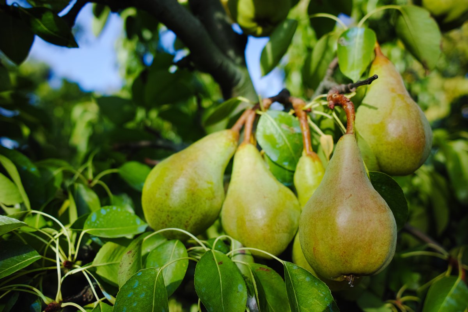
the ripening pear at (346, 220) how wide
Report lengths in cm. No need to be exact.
Roughly 6 cm.

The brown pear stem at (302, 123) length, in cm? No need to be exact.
About 5 cm, I think.

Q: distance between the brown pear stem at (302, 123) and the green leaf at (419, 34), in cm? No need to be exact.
Around 15 cm.

